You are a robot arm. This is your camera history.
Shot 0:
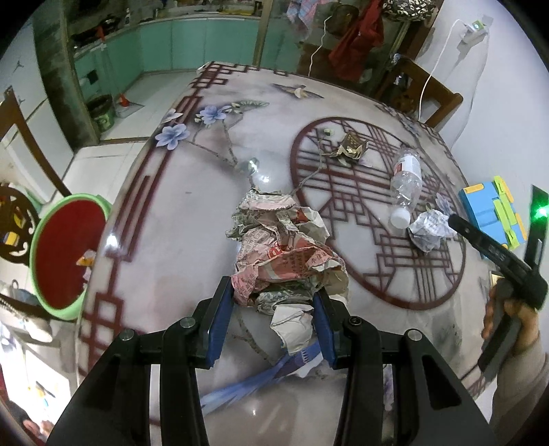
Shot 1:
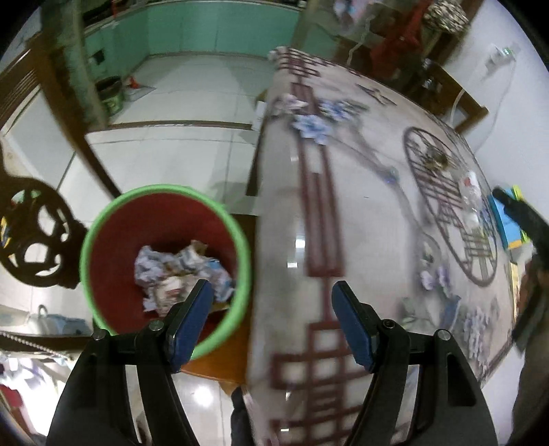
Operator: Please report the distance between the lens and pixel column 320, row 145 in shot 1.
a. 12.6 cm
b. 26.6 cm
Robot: b.
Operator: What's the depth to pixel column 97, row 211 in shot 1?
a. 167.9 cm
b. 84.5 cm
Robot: b.
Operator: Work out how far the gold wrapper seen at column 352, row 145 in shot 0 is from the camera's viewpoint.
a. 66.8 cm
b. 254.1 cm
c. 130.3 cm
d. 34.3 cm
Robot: d.
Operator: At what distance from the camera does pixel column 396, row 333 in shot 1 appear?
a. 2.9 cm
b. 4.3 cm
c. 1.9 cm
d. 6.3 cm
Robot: d.
